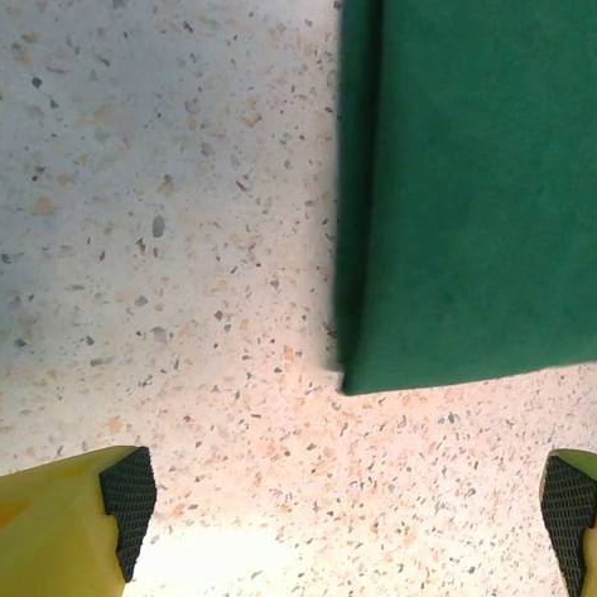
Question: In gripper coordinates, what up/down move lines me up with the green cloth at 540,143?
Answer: 1.4 inches up.

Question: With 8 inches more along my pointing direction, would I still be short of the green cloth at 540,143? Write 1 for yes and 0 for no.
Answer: 0

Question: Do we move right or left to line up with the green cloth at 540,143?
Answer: Right.

